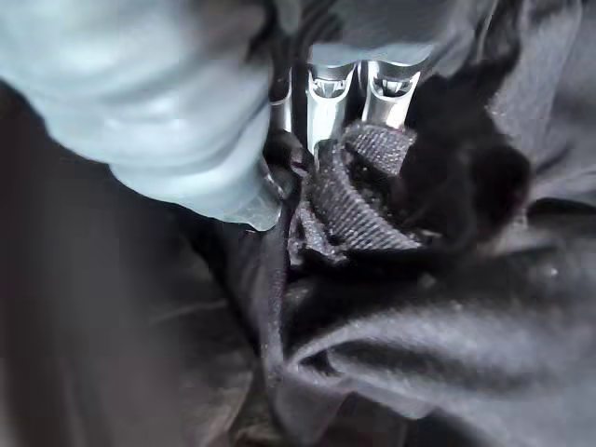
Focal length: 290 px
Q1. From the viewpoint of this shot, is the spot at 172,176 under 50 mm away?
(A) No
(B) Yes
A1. (A) No

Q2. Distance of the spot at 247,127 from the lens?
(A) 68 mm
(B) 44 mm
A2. (A) 68 mm

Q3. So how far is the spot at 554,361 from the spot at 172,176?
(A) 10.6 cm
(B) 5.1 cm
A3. (A) 10.6 cm

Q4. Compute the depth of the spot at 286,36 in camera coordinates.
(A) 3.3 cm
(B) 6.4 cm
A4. (B) 6.4 cm

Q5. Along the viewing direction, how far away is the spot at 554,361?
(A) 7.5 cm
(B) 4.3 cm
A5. (A) 7.5 cm

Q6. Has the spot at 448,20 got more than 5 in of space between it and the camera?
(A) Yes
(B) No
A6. (B) No

